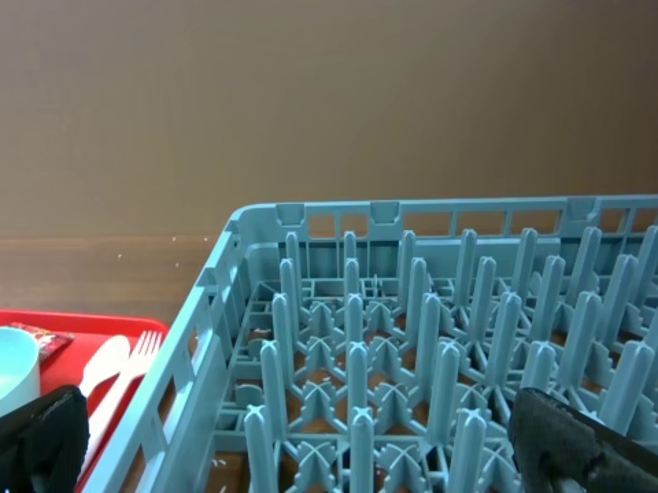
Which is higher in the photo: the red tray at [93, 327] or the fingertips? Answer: the red tray at [93, 327]
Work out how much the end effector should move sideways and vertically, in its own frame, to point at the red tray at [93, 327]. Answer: left by 20.4 cm; down by 18.4 cm
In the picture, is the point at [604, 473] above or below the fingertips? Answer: below
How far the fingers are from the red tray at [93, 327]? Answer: 39.9 cm
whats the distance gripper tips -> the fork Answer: 30.1 cm
